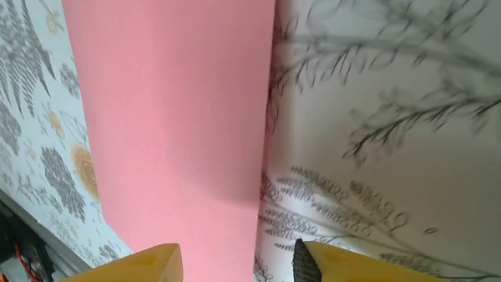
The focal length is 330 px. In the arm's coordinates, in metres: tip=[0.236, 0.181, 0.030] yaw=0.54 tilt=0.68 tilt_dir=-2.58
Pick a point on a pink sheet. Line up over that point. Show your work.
Pink sheet: pixel (169, 8)
Where the gripper would land: (283, 213)
Gap right in the image ≈ -0.043 m
Gap up in the image ≈ 0.063 m
Image right, in the arm's axes = (cos(yaw), sin(yaw)) = (cos(0.54), sin(0.54)) = (0.858, 0.514)
Image up, in the arm's axes = (-sin(yaw), cos(yaw)) = (-0.514, 0.858)
Move = gap right × image right + gap up × image up = -0.043 × (0.858, 0.514) + 0.063 × (-0.514, 0.858) = (-0.069, 0.032) m
New position = tip + move = (0.236, 0.181) + (-0.069, 0.032) = (0.167, 0.213) m
Length of the move = √((-0.069)² + 0.032²) = 0.076 m
Lined up to begin with (within 0.02 m)? 0.076 ≥ 0.02, so no
